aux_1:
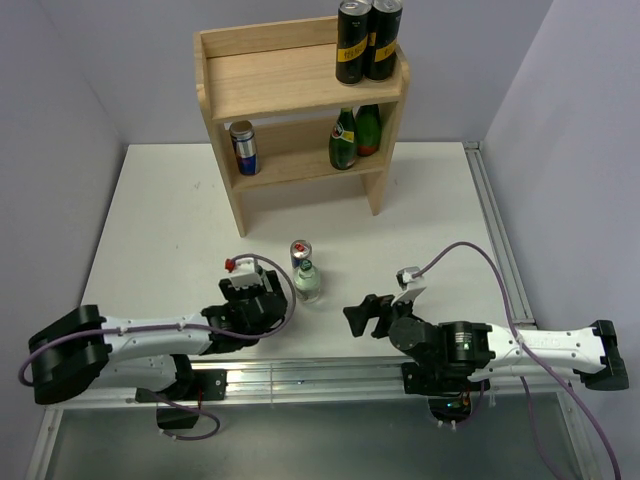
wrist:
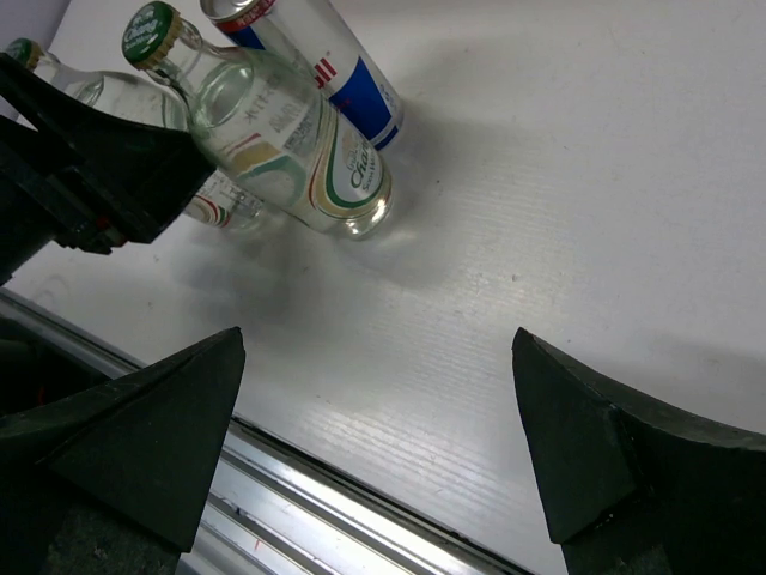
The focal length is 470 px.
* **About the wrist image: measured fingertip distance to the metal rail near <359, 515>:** 16.2 cm
